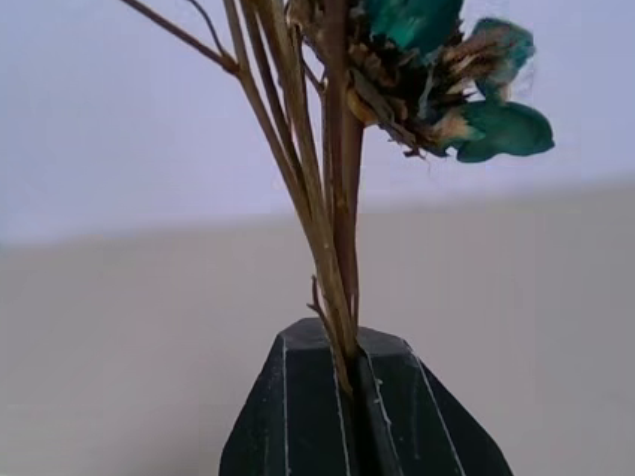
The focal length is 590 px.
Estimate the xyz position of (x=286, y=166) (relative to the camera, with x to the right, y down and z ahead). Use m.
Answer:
(-0.005, -0.011, 0.089)

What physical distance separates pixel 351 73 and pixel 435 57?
0.041 ft

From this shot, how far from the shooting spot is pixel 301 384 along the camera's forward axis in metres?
0.071

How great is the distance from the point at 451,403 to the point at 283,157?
4.3 centimetres

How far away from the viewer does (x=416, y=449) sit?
64 mm

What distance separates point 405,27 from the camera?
87mm

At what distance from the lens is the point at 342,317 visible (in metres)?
0.083

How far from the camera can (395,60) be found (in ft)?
0.289

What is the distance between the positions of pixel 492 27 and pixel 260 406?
66 mm

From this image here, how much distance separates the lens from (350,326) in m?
0.082

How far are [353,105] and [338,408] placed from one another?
0.045 metres

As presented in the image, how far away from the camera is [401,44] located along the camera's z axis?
0.287 feet

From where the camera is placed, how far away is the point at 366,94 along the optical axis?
8.9 centimetres

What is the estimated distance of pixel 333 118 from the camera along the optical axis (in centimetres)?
9.0

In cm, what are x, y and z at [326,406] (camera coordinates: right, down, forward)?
(0.1, 2.0, 6.8)

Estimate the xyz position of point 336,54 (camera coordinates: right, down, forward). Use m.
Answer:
(0.003, -0.026, 0.088)
